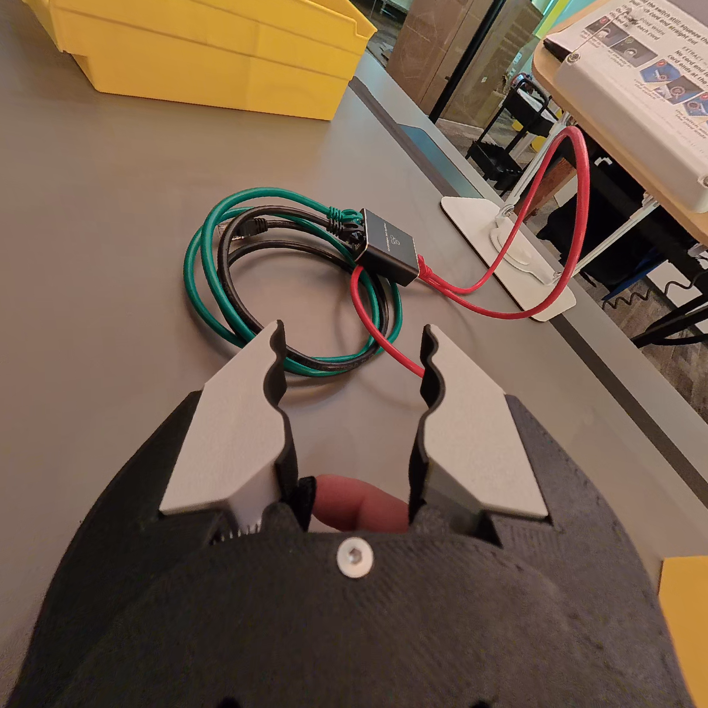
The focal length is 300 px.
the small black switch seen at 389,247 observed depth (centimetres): 25
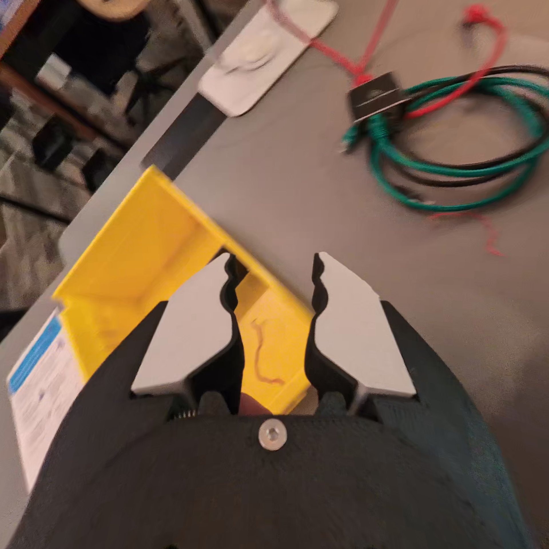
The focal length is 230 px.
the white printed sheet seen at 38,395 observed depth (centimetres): 50
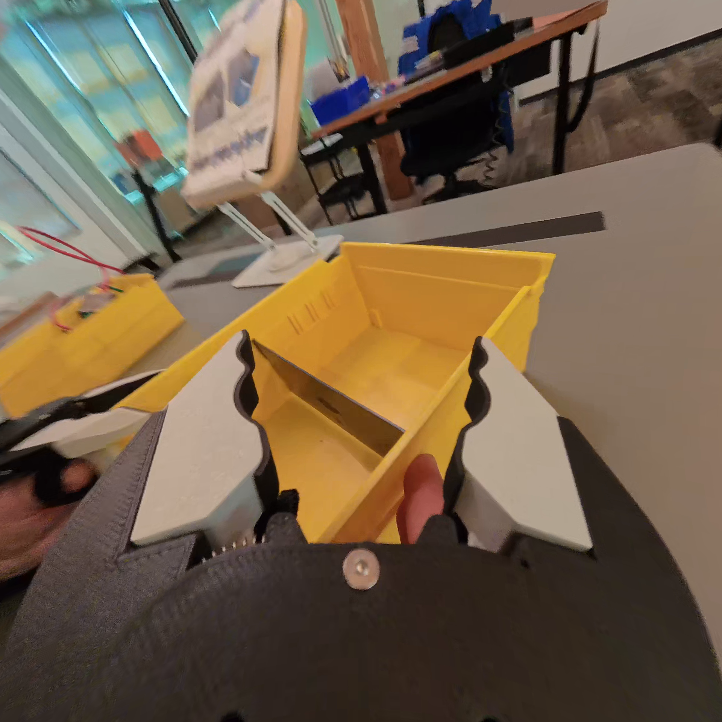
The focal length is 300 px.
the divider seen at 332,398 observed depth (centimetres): 23
